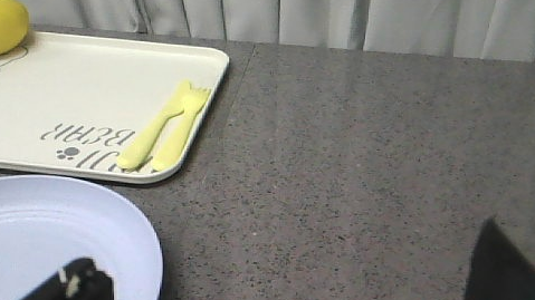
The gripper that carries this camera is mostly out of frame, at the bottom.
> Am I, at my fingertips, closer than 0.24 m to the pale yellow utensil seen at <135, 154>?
No.
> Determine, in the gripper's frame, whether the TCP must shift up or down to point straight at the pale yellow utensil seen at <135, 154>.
Down.
